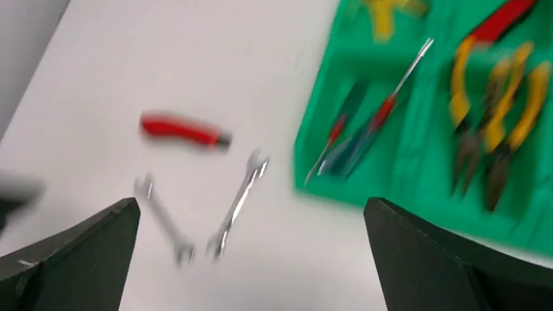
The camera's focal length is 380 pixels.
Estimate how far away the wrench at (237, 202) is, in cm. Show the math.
Physical size ≈ 13.9 cm
Opposite edges: (213, 253), (259, 158)
Size in the image = √((259 - 213)² + (253 - 158)²) = 106 px
Distance = focal length · physical size / size in the image = 380 · 13.9 / 106 = 49.8 cm
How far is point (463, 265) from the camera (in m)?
0.08
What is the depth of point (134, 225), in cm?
14.6
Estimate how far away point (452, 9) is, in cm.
42.1
